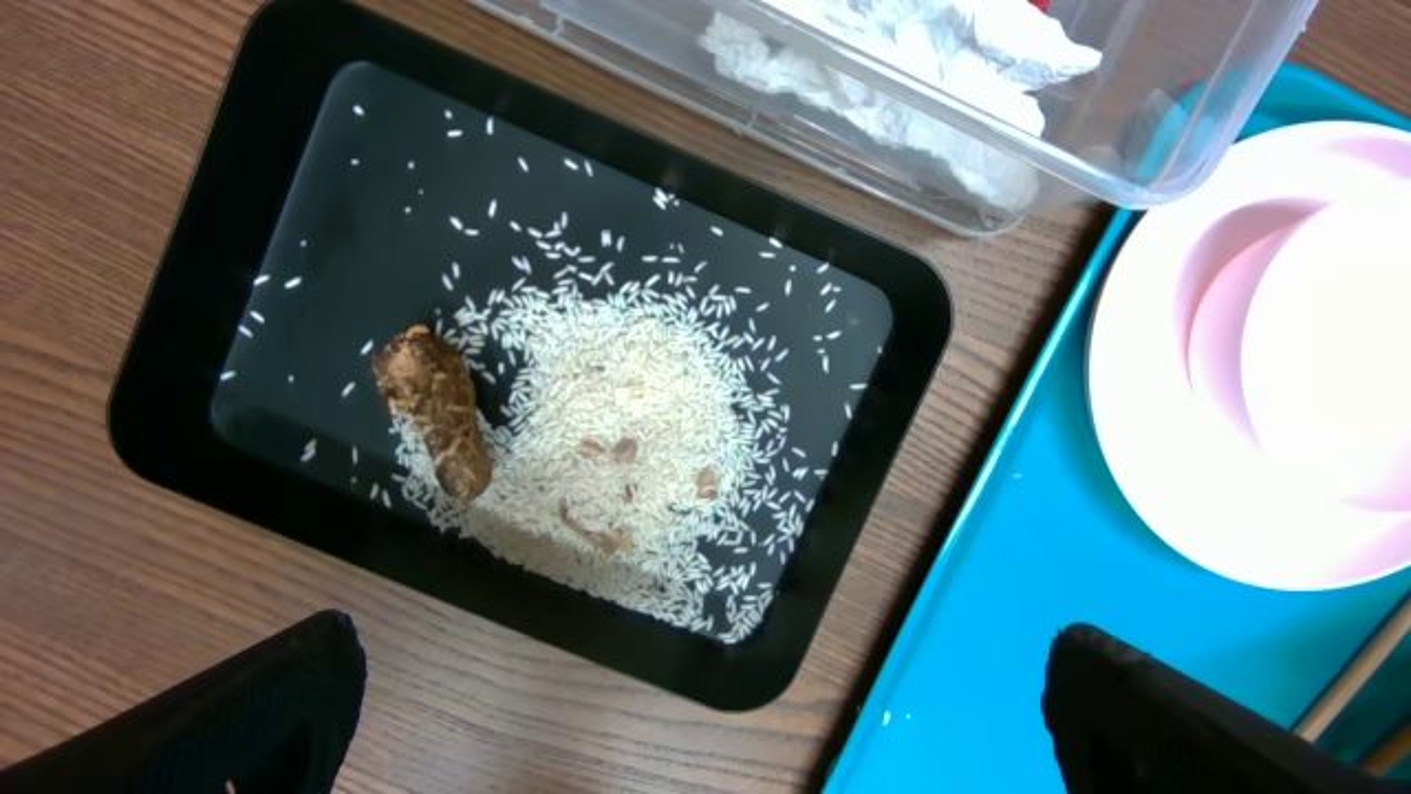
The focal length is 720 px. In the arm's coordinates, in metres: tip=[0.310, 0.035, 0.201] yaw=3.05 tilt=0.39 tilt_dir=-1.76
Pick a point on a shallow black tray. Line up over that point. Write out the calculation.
Shallow black tray: pixel (311, 36)
Going straight down, the gripper lands at: (685, 446)
Error right in the image ≈ -0.138 m
Error up in the image ≈ 0.154 m
Image right, in the arm's axes = (cos(yaw), sin(yaw)) = (cos(3.05), sin(3.05)) = (-0.996, 0.091)
Image up, in the arm's axes = (-sin(yaw), cos(yaw)) = (-0.091, -0.996)
Move = error right * image right + error up * image up = -0.138 * (-0.996, 0.091) + 0.154 * (-0.091, -0.996) = (0.123, -0.166) m
Goal = tip + move = (0.310, 0.035) + (0.123, -0.166) = (0.433, -0.131) m
Length of the move = sqrt(0.123^2 + (-0.166)^2) = 0.207 m
Lined up already (within 0.02 m)? 0.207 >= 0.02, so no
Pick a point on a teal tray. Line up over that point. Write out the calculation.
Teal tray: pixel (1054, 561)
Going straight down, the gripper lands at: (685, 446)
Error right in the image ≈ 0.161 m
Error up in the image ≈ -0.049 m
Image right, in the arm's axes = (cos(yaw), sin(yaw)) = (cos(3.05), sin(3.05)) = (-0.996, 0.091)
Image up, in the arm's axes = (-sin(yaw), cos(yaw)) = (-0.091, -0.996)
Move = error right * image right + error up * image up = 0.161 * (-0.996, 0.091) + (-0.049) * (-0.091, -0.996) = (-0.156, 0.063) m
Goal = tip + move = (0.310, 0.035) + (-0.156, 0.063) = (0.154, 0.098) m
Length of the move = sqrt((-0.156)^2 + 0.063^2) = 0.168 m
Lined up already (within 0.02 m)? 0.168 >= 0.02, so no
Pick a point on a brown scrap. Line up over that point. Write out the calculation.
Brown scrap: pixel (419, 365)
Going straight down, the gripper lands at: (685, 446)
Error right in the image ≈ -0.101 m
Error up in the image ≈ 0.034 m
Image right, in the arm's axes = (cos(yaw), sin(yaw)) = (cos(3.05), sin(3.05)) = (-0.996, 0.091)
Image up, in the arm's axes = (-sin(yaw), cos(yaw)) = (-0.091, -0.996)
Move = error right * image right + error up * image up = -0.101 * (-0.996, 0.091) + 0.034 * (-0.091, -0.996) = (0.098, -0.043) m
Goal = tip + move = (0.310, 0.035) + (0.098, -0.043) = (0.408, -0.008) m
Length of the move = sqrt(0.098^2 + (-0.043)^2) = 0.107 m
Lined up already (within 0.02 m)? 0.107 >= 0.02, so no
